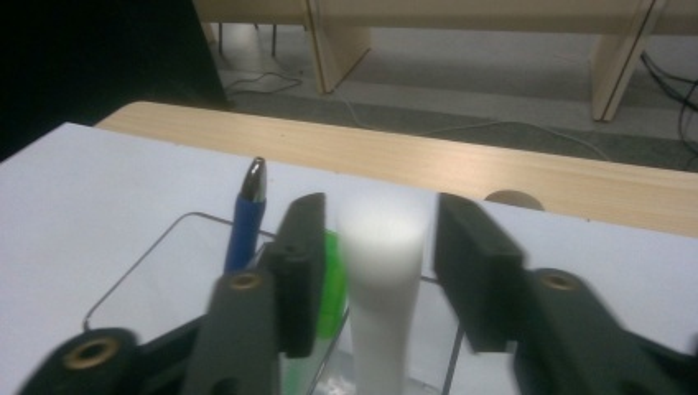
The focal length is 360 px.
**Estimate how far from the lens pixel (450,114) is.**
1.584 meters, roughly.

**which is nearer, pixel (667,134) or pixel (63,269)**
Pixel (63,269) sits closer.

**Camera-wise, pixel (20,114) or pixel (616,259), which is closer?**
Pixel (616,259) is closer.

**Tell me the distance between pixel (667,134) and pixel (20,114).**
Estimated: 2.057 meters.

**Need depth of pixel (430,37) from the camera.**
Somewhere near 2.177 meters.

**Along the viewing direction, how far away is pixel (639,214)?**
About 0.282 meters from the camera.

**Tell me the distance between pixel (616,259) and pixel (450,114).**
~1.437 meters

**Straight-line distance, pixel (430,37) to pixel (639,214)?**
2.156 meters

